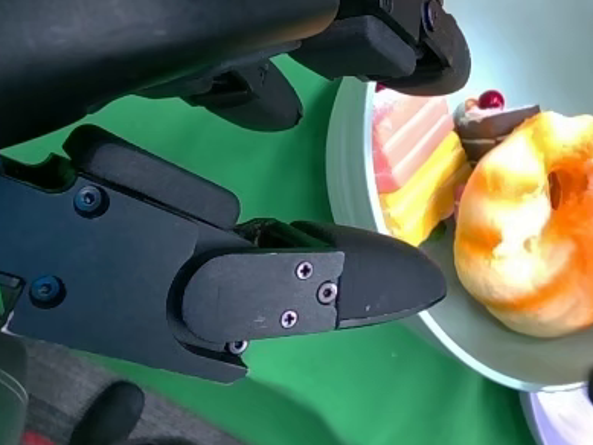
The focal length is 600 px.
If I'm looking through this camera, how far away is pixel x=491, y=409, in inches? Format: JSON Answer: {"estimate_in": 13.6}
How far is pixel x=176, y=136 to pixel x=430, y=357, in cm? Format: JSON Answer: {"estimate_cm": 18.0}
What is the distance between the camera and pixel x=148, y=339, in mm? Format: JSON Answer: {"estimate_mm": 111}
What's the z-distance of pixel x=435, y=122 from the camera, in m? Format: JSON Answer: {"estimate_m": 0.300}
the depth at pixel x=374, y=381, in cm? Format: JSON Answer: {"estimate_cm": 31.7}
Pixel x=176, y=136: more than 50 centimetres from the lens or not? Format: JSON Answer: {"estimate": false}
